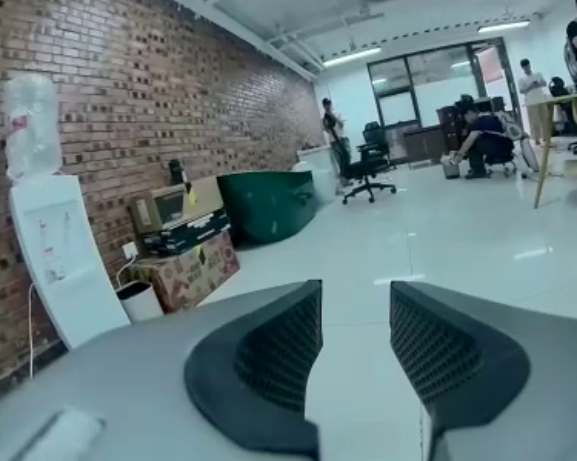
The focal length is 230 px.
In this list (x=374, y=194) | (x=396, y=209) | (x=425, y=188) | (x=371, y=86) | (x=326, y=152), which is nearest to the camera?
(x=396, y=209)

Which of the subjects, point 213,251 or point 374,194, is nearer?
point 213,251

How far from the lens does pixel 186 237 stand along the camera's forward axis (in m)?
1.445

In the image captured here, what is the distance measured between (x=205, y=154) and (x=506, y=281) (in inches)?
91.28

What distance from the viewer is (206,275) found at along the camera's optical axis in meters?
1.521

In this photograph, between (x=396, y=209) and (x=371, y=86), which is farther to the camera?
(x=371, y=86)

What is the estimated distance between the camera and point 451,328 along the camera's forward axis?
59 millimetres

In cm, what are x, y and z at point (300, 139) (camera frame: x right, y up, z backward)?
(16.8, 156.3, -382.0)

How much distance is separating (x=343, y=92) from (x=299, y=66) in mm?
1204

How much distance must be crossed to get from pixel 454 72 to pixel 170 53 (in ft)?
16.601

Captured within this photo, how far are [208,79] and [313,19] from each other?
1893 millimetres

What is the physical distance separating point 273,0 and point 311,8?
0.586 meters

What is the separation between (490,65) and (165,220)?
5991 mm

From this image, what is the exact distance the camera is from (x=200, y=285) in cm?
147.0

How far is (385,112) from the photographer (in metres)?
4.143

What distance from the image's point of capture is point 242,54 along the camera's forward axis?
8.155 ft

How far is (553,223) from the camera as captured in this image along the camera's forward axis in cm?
79.8

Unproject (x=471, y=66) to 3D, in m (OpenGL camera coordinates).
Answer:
(3.683, 3.305, -3.009)

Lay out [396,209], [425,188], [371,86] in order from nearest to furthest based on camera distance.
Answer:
[396,209], [425,188], [371,86]

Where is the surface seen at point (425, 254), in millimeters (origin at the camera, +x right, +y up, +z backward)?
(738, -162, -1155)

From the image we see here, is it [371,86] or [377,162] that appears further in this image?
[371,86]

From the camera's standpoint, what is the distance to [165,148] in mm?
1716

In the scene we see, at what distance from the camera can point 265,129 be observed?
114.76 inches
